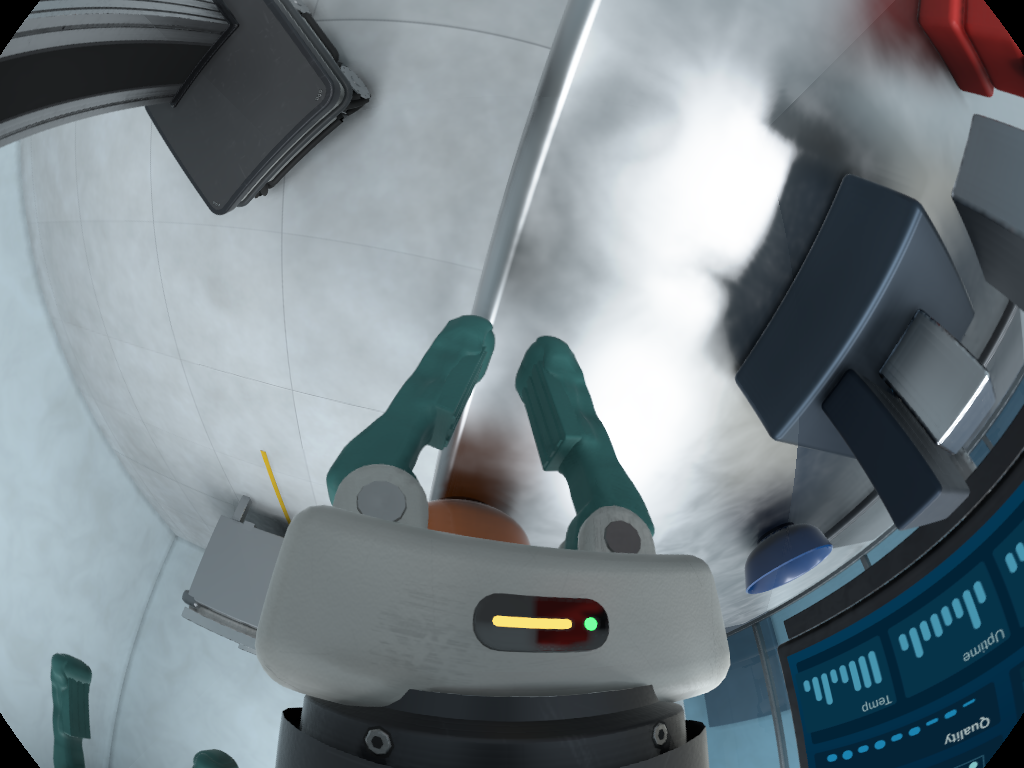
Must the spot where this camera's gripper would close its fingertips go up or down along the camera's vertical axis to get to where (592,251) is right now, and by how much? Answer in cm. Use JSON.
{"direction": "up", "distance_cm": 4.3}

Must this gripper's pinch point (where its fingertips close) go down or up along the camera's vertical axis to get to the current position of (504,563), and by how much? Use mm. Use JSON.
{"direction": "down", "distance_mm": 35}

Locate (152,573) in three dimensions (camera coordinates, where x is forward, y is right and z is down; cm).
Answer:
(192.9, -342.0, 180.3)

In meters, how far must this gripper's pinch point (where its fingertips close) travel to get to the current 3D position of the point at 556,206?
0.060

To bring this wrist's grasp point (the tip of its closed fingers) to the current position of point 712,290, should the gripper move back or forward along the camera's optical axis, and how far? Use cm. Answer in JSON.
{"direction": "forward", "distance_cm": 2.4}

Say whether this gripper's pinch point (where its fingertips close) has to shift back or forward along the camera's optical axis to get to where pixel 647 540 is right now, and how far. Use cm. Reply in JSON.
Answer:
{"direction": "back", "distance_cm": 5.0}

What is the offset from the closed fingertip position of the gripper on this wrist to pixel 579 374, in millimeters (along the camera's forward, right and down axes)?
(-12, 23, 7)

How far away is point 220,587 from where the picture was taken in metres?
1.242

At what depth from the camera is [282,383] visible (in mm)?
1174

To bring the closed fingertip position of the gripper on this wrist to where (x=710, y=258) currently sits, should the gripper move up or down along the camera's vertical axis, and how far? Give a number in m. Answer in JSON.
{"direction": "up", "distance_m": 0.044}

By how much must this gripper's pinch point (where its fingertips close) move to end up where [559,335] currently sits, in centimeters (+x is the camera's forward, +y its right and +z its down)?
(4.0, 2.3, -1.1)

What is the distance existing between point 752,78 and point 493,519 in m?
0.257

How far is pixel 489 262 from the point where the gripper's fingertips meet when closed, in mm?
47

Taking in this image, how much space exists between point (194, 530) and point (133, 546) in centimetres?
68.6

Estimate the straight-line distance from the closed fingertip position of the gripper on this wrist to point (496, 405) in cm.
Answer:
7.0

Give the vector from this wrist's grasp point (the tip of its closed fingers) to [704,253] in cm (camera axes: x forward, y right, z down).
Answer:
(1.3, 8.5, -4.6)

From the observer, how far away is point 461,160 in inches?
29.69

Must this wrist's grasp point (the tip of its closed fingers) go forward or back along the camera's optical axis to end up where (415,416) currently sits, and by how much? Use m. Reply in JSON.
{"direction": "back", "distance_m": 0.041}

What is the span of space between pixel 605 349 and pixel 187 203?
131.5 centimetres

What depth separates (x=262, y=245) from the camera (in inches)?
33.50
